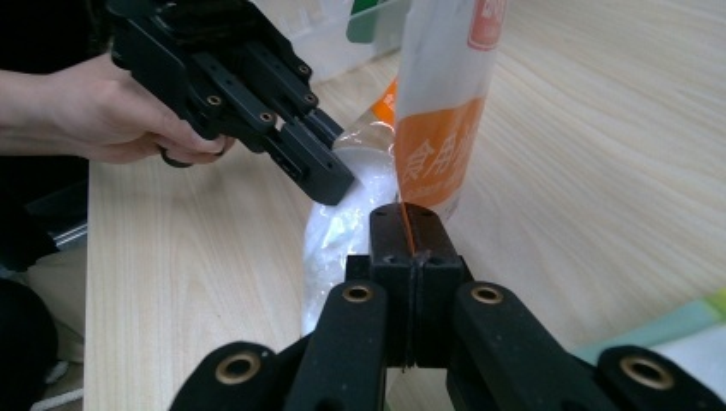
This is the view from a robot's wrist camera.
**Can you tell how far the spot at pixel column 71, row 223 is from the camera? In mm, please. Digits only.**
1241

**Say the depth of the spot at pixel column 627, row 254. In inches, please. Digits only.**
8

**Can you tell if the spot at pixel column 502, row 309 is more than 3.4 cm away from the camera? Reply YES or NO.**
YES

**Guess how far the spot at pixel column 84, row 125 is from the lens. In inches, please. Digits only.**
8

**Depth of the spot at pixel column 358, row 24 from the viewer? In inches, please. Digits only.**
12

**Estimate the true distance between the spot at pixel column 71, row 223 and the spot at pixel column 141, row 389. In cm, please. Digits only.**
135

